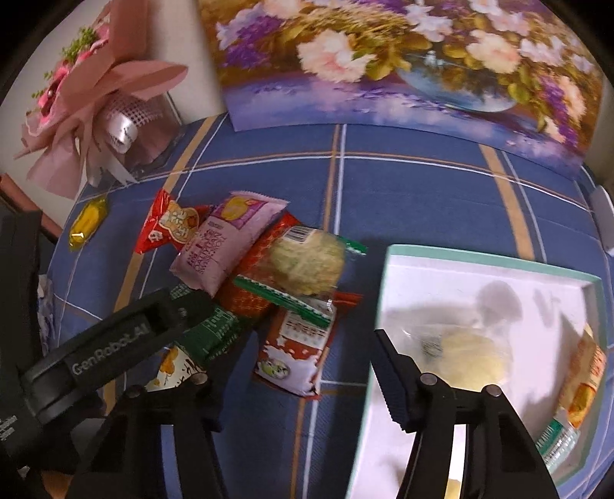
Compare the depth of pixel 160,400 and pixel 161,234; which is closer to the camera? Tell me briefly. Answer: Of the two, pixel 160,400 and pixel 161,234, the one nearest the camera is pixel 160,400.
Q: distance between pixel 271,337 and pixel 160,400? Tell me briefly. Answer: distance from pixel 271,337 to pixel 160,400 is roughly 93 mm
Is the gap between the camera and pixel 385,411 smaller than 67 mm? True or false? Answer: false
